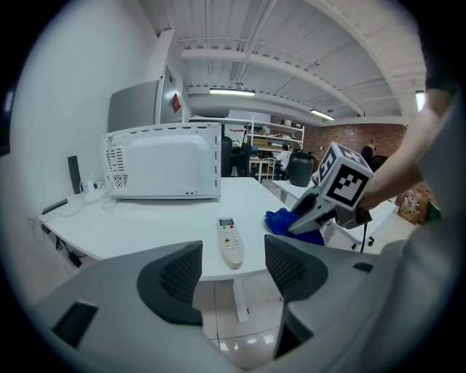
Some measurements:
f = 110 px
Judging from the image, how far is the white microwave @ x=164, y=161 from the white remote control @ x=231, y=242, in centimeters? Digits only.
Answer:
28.4
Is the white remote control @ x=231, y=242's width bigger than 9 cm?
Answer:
no
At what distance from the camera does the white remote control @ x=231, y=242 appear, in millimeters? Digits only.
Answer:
202
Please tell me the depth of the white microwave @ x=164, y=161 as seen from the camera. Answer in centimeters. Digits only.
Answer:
28.7
